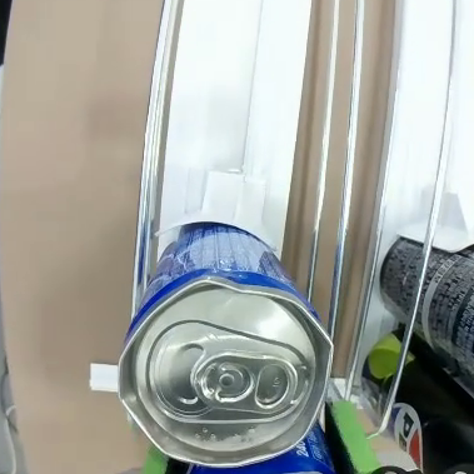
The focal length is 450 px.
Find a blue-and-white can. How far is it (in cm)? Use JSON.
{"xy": [229, 350], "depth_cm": 9.8}
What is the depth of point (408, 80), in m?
0.217
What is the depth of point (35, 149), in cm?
21.4
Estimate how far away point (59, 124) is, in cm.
21.2
